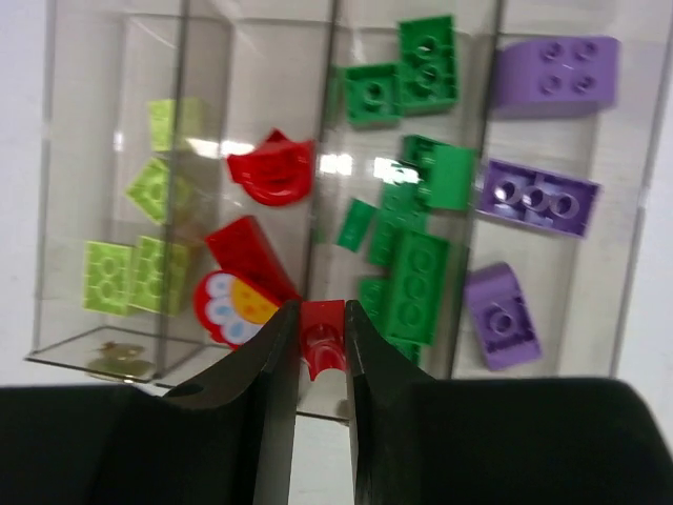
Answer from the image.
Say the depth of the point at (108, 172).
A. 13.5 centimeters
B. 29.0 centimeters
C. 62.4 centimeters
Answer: B
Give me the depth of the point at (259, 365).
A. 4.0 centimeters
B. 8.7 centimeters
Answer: B
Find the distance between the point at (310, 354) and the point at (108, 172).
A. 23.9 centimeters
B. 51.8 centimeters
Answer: A
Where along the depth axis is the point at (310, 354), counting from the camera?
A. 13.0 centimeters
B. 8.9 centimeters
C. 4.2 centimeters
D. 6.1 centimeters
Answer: A
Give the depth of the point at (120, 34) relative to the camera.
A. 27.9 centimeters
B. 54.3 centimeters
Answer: A
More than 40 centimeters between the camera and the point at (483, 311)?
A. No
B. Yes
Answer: A
